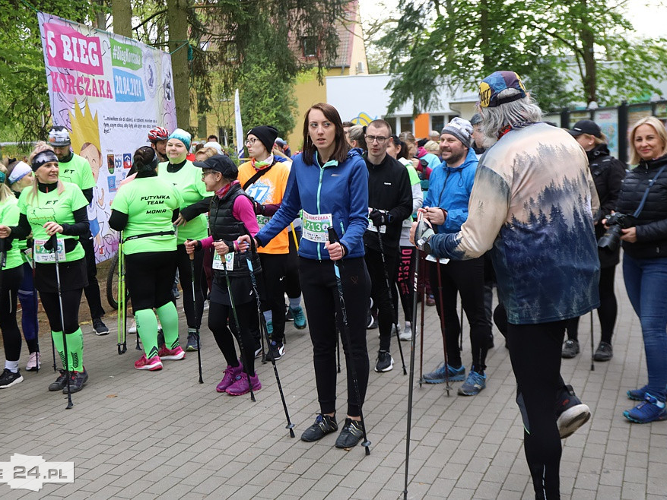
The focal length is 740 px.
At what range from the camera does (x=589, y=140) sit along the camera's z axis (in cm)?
647

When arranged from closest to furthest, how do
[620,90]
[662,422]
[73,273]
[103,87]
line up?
1. [662,422]
2. [73,273]
3. [103,87]
4. [620,90]

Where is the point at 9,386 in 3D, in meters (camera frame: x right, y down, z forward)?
(-2.98, 1.26, 6.73)

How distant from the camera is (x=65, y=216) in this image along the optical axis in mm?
6339

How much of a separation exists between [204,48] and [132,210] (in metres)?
11.2

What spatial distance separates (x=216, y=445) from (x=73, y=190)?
2755mm

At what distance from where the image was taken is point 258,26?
15.4 metres

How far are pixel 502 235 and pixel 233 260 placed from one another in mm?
2970

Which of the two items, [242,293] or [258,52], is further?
[258,52]

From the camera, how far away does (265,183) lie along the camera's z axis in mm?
7299

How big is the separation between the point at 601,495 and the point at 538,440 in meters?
0.88

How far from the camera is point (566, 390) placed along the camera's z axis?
12.4 ft

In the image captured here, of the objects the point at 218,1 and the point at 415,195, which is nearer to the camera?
the point at 415,195

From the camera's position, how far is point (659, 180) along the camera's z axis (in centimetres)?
524

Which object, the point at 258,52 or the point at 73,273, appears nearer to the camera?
the point at 73,273

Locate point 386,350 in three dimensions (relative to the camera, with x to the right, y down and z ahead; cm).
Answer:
(49, 92, 676)

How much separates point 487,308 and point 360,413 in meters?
2.70

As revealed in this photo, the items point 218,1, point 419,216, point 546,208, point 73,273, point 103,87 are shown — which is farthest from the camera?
point 218,1

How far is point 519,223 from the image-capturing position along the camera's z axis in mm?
3383

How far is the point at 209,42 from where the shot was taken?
16.5 metres

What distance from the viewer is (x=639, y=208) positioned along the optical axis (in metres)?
5.31

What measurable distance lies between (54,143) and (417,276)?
17.3 ft

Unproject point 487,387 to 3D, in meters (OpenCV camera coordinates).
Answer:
(1.27, 1.14, 6.11)
